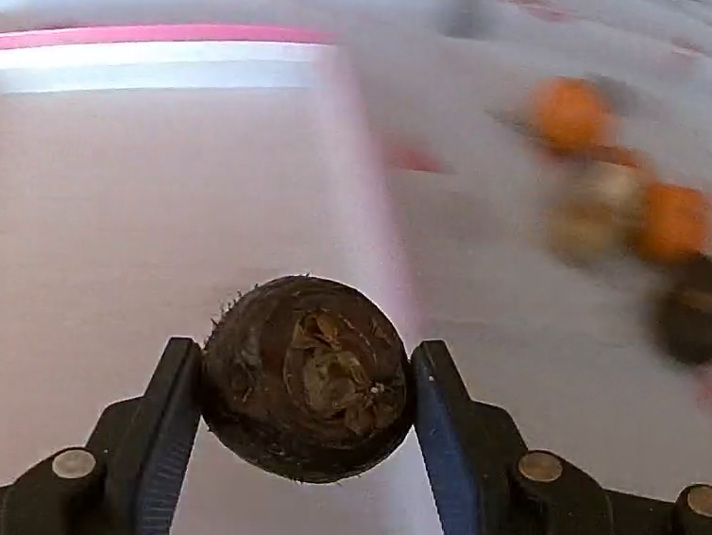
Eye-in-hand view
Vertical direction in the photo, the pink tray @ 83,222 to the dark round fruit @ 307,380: down.
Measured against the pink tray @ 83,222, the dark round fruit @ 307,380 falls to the right in the image.
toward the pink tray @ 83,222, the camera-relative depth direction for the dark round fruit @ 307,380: farther
